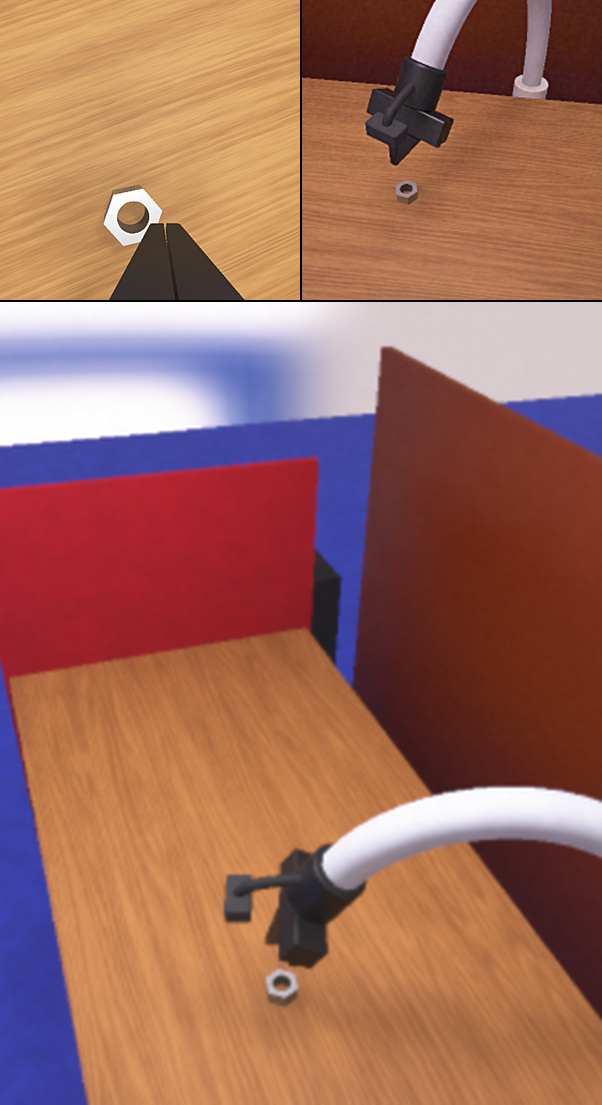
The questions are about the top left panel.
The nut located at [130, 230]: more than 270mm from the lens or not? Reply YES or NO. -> NO
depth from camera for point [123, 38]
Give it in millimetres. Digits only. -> 191
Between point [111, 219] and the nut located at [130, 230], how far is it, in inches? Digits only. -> 0.8
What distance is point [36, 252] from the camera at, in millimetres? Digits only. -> 181
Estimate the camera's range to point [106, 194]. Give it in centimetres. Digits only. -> 19.1
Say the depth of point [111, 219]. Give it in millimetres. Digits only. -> 171
